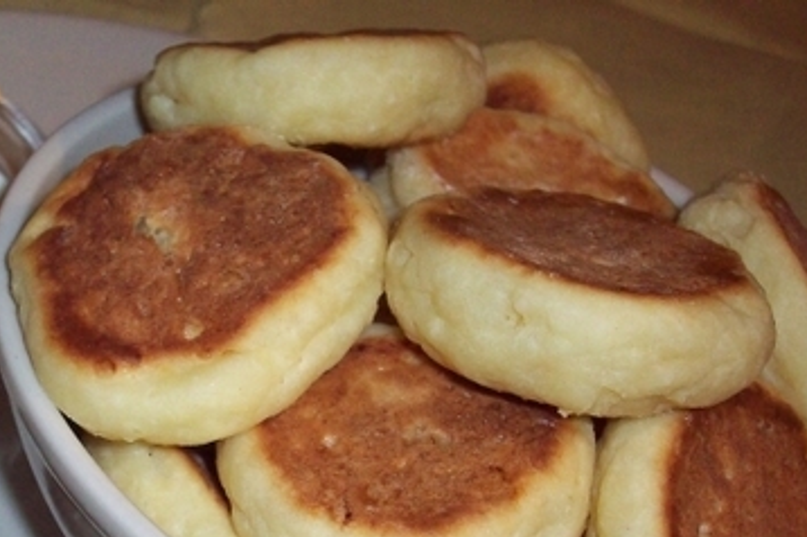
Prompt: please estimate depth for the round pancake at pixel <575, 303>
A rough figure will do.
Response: The range from the camera to the round pancake at pixel <575, 303> is 28cm.

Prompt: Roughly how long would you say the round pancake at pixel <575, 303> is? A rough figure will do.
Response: From one end to the other, the round pancake at pixel <575, 303> is roughly 6cm.

